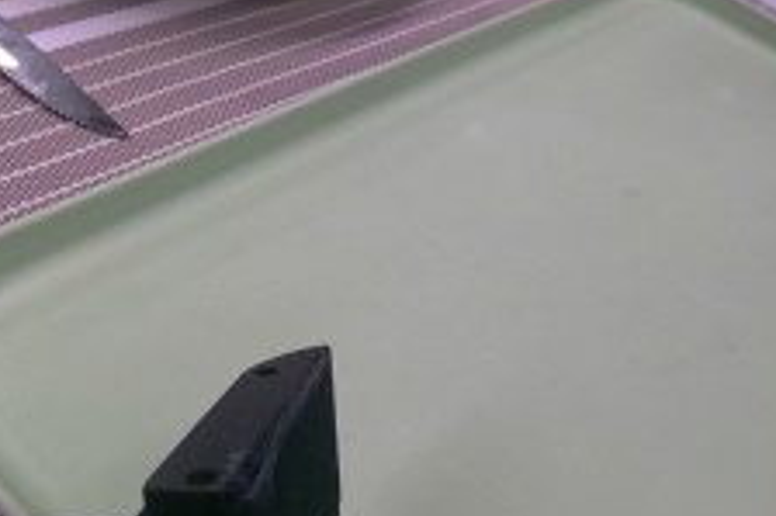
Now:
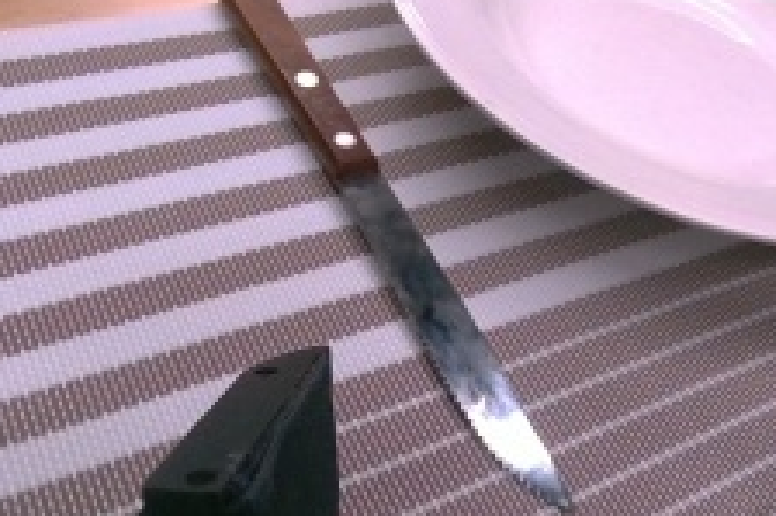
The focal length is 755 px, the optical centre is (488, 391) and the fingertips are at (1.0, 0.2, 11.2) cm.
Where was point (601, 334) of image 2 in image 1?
[145, 47]
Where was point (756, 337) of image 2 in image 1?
[281, 38]
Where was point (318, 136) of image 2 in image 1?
out of view
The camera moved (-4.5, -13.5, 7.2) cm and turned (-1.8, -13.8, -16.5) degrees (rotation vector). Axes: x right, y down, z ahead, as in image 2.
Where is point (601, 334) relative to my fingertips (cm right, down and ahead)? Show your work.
Match in image 1: (145, 47)
Lens distortion: small
Corrected for the turn = (145, 47) rotated by (1.8, 13.8, 16.5) degrees = (447, -15)
Parallax in y = -15 - 334 = -349 px
Pixels from centre = -15 - 391 = -406 px
Depth = (focal length × move down - pixels from centre × move ahead) / parallax = (755 × (-13.5) - (-406) × 7.2) / (-349) = (-10192.5 - (-2923.2)) / (-349) = -7269.3 / (-349) = 20.8 cm
Right of the camera = (x - centre x) × depth / focal length = (601 - 488) × 20.8 / 755 = 3.1 cm
Down from the camera = (y - centre y) × depth / focal length = (334 - 391) × 20.8 / 755 = -1.6 cm
From the fingertips = (right, down, depth) - fingertips = (3.1, -1.6, 20.8) - (1.0, 0.2, 11.2) = (2.1, -1.8, 9.6) cm
Would closing now pinch that exact spot? no
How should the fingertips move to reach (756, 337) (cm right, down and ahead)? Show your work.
Match in image 1: (281, 38)
Lens distortion: small
Corrected for the turn = (281, 38) rotated by (1.8, 13.8, 16.5) degrees = (574, -2)
Parallax in y = -2 - 337 = -339 px
Pixels from centre = -2 - 391 = -393 px
Depth = (focal length × move down - pixels from centre × move ahead) / parallax = (755 × (-13.5) - (-393) × 7.2) / (-339) = (-10192.5 - (-2829.6)) / (-339) = -7362.9 / (-339) = 21.7 cm
Right of the camera = (x - centre x) × depth / focal length = (756 - 488) × 21.7 / 755 = 7.7 cm
Down from the camera = (y - centre y) × depth / focal length = (337 - 391) × 21.7 / 755 = -1.6 cm
From the fingertips = (right, down, depth) - fingertips = (7.7, -1.6, 21.7) - (1.0, 0.2, 11.2) = (6.7, -1.8, 10.5) cm
Would closing now pinch that exact spot? no
